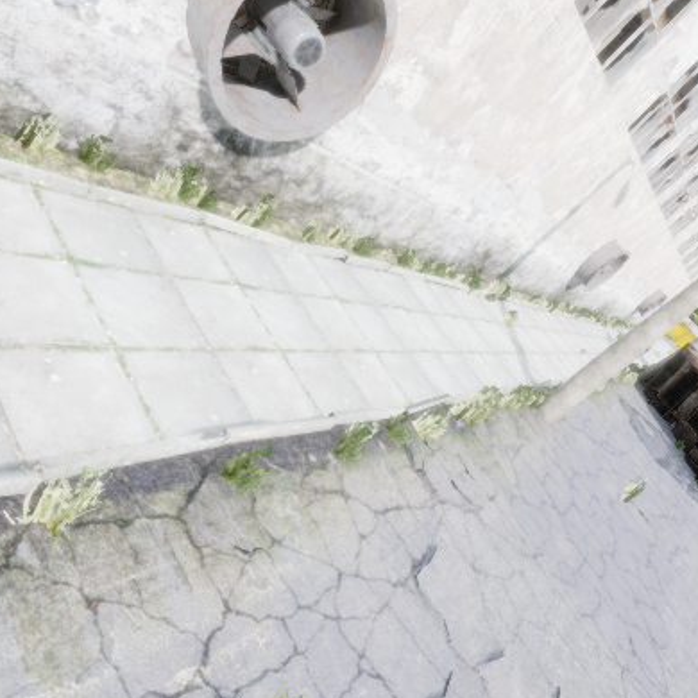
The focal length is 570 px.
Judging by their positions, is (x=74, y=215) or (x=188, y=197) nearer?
(x=74, y=215)

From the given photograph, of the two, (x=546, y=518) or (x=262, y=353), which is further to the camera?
(x=546, y=518)

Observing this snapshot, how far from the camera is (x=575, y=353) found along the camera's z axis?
18.8 metres

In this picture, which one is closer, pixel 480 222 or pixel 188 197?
pixel 188 197

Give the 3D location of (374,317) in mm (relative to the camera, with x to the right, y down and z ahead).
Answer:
(464, -508, 9104)

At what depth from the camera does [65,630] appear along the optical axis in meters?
3.34

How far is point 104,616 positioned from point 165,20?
5281 millimetres

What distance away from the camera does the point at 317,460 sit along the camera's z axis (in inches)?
226

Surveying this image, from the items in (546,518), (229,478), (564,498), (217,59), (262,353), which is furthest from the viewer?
(564,498)

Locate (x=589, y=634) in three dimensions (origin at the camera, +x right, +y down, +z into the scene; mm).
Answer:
(3032, 3560, 6925)

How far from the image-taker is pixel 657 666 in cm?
754

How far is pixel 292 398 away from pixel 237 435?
1.20m

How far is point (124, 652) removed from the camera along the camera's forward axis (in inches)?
136

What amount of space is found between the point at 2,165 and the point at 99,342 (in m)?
1.98

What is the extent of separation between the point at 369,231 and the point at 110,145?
538 cm

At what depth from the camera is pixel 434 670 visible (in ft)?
15.9

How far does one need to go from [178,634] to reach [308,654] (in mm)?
994

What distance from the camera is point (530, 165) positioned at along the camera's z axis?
12.1m

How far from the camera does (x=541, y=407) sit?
11.5m

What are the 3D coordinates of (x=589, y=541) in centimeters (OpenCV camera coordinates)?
(390, 308, 886)

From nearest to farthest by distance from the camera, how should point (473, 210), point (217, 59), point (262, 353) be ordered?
point (217, 59) < point (262, 353) < point (473, 210)

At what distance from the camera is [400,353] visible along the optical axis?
8820 millimetres

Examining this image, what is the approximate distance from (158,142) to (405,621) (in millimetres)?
5798
